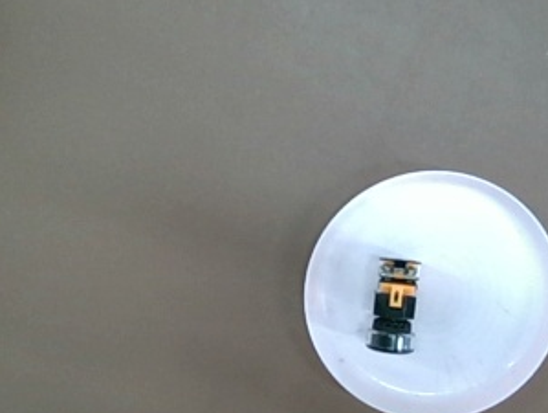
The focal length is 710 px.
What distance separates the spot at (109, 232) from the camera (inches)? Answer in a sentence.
The spot at (109, 232) has a depth from the camera of 21.6 inches.
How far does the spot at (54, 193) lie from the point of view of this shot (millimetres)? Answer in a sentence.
Measured from the camera, the spot at (54, 193) is 553 millimetres away.
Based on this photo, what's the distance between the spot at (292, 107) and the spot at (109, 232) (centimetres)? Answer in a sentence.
The spot at (109, 232) lies at a distance from the spot at (292, 107) of about 16.8 centimetres.
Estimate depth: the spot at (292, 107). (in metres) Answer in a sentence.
The z-distance from the camera to the spot at (292, 107) is 0.522 metres.
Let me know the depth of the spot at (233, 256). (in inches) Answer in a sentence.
The distance from the camera to the spot at (233, 256) is 21.2 inches.
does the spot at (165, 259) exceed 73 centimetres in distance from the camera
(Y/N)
N
